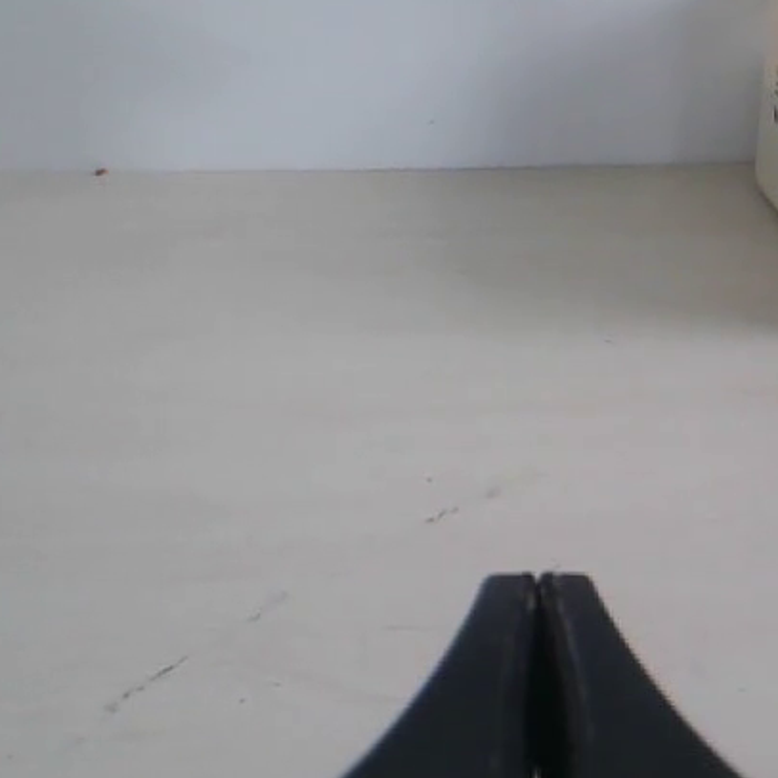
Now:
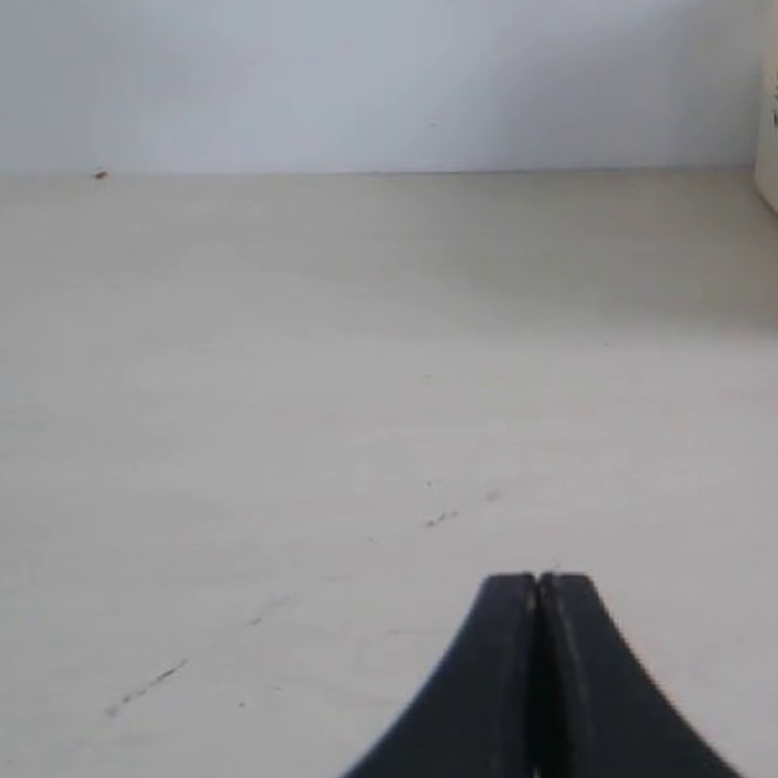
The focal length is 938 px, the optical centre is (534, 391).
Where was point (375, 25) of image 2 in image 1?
[375, 22]
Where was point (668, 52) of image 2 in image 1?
[668, 49]
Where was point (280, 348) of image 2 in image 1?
[279, 345]
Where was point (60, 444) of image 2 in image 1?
[59, 441]
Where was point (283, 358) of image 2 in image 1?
[283, 355]
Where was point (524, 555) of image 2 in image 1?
[524, 553]
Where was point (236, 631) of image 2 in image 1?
[235, 628]
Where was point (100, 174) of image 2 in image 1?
[99, 172]
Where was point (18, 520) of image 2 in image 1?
[17, 517]
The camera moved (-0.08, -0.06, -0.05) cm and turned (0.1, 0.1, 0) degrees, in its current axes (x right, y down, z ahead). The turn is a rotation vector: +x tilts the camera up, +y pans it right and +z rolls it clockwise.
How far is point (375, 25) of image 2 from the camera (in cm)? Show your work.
Match in image 1: (375, 22)
Lens distortion: small
With the camera's turn undone = (375, 22) rotated by (-0.1, -0.1, 0) degrees = (373, 24)
Shift in x = 373 - 375 = -2 px, too small to triangulate
Estimated depth ≈ 60.1 cm
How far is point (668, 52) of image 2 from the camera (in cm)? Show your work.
Match in image 1: (668, 49)
Lens distortion: small
With the camera's turn undone = (668, 49) rotated by (-0.1, -0.1, 0) degrees = (666, 51)
Shift in x = 666 - 668 = -2 px, too small to triangulate
Estimated depth ≈ 62.2 cm
